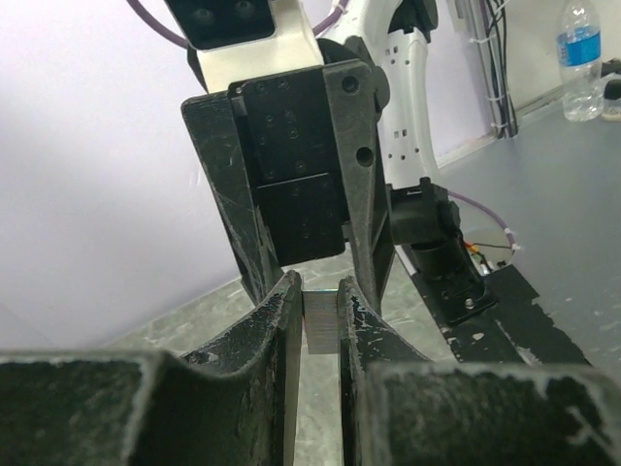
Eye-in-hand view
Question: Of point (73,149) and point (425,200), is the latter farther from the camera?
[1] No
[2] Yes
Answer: [1]

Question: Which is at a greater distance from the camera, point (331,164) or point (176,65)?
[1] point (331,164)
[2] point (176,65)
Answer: [2]

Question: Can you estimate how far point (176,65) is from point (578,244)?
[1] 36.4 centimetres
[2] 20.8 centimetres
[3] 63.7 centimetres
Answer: [3]

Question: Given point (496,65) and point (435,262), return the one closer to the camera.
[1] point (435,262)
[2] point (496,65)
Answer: [1]

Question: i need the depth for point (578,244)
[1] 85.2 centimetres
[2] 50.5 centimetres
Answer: [2]

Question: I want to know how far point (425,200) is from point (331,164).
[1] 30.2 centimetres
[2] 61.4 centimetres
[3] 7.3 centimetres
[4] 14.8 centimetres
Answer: [1]

